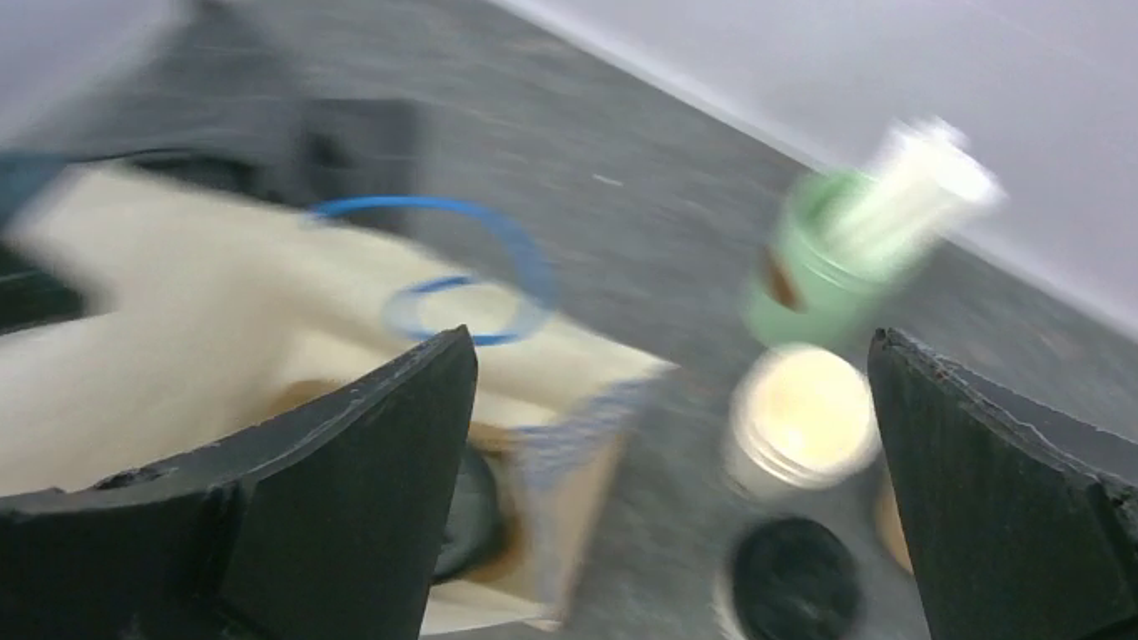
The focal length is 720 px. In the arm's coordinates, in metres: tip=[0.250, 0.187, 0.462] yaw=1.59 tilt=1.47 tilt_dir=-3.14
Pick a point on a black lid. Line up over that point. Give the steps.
Black lid: pixel (797, 595)
Going straight down, the gripper lands at: (568, 620)
Offset right in the image: about 0.137 m
Offset up in the image: about 0.004 m
Image right, in the arm's axes = (cos(yaw), sin(yaw)) = (cos(1.59), sin(1.59)) = (-0.019, 1.000)
Image up, in the arm's axes = (-sin(yaw), cos(yaw)) = (-1.000, -0.019)
Move = offset right * image right + offset up * image up = 0.137 * (-0.019, 1.000) + 0.004 * (-1.000, -0.019) = (-0.007, 0.137) m
Goal = tip + move = (0.250, 0.187) + (-0.007, 0.137) = (0.243, 0.324) m
Length of the move = sqrt((-0.007)^2 + 0.137^2) = 0.137 m
Lined up before the move (within 0.02 m)? 0.137 >= 0.02, so no
